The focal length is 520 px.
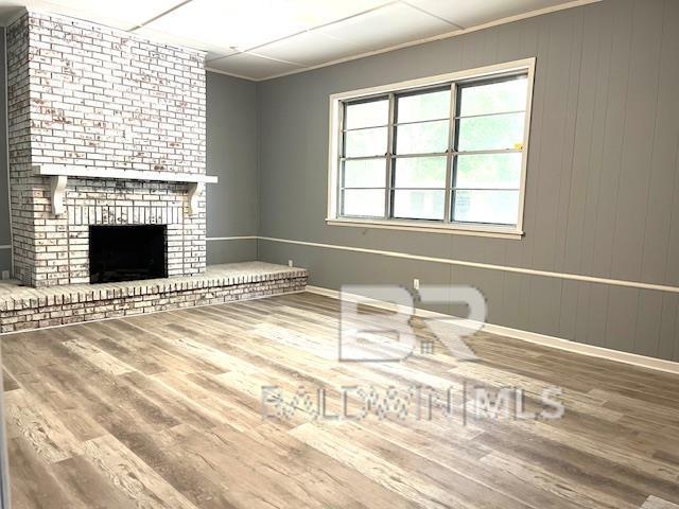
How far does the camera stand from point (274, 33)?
520 centimetres

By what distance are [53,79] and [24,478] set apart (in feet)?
13.2

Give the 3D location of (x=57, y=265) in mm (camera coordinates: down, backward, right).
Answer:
(110, -5082, -2773)

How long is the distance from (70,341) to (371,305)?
3.09 meters

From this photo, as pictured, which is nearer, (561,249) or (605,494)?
(605,494)

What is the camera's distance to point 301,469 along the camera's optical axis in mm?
2379

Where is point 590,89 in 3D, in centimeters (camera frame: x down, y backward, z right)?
(-134, -420, 204)

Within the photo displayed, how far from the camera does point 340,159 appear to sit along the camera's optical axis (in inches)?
250

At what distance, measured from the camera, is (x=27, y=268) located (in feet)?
16.9

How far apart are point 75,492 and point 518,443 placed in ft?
6.88

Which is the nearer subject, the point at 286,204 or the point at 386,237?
the point at 386,237

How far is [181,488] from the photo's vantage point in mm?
2195

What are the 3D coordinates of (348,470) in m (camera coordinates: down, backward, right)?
(0.99, -2.38, 0.04)

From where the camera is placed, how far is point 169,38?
18.1 feet

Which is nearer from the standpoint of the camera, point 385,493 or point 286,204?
point 385,493

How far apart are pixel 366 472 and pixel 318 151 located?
15.6 ft

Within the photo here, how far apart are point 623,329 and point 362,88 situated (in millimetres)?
3688

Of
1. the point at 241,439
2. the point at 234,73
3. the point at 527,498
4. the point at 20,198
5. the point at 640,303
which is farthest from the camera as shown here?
the point at 234,73

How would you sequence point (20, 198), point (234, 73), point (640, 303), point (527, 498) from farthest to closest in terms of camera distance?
point (234, 73), point (20, 198), point (640, 303), point (527, 498)

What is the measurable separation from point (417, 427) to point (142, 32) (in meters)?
4.76

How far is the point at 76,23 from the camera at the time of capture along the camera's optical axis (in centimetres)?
502

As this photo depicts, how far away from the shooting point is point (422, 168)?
18.2ft

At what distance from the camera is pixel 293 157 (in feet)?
22.4
